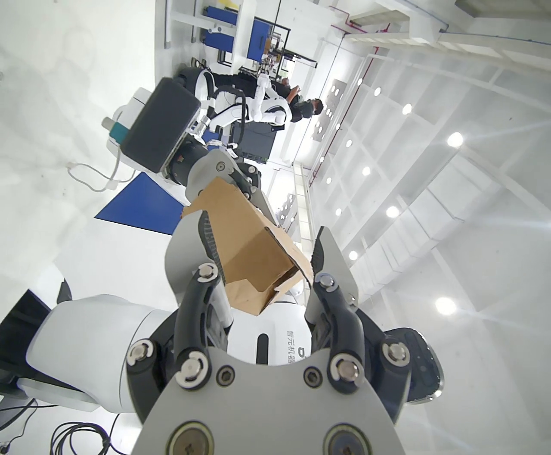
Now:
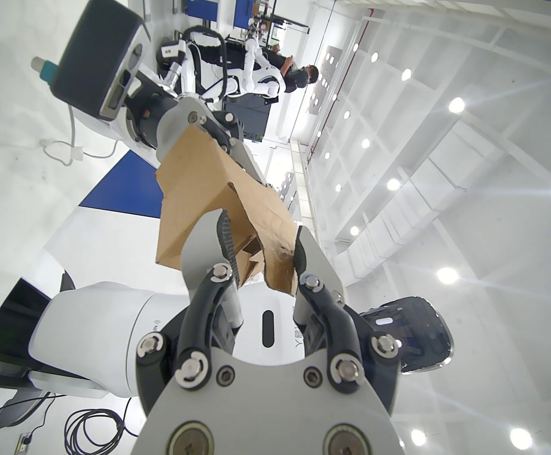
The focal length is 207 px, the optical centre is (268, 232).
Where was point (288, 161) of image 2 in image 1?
[290, 183]
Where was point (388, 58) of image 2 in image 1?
[391, 93]
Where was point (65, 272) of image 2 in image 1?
[64, 280]
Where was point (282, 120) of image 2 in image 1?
[286, 145]
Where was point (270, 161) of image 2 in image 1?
[273, 182]
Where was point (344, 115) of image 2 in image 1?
[346, 143]
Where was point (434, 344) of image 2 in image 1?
[425, 377]
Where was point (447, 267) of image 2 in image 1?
[445, 297]
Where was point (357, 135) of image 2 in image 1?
[358, 163]
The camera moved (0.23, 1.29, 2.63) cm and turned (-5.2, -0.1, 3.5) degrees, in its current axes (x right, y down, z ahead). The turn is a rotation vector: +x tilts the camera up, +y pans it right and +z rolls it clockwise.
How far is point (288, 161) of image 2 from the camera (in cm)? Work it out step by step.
Same point in image 1: (290, 183)
Lens distortion: small
Corrected for the turn = (290, 183) rotated by (5.2, 0.1, -3.5) degrees = (287, 161)
Disparity in x = 287 - 288 = -1 px, too small to triangulate
Estimated depth ~ 793.2 cm
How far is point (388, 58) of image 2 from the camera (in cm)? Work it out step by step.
Same point in image 1: (391, 93)
Lens distortion: too large to triangulate
Estimated depth ~ 505.6 cm
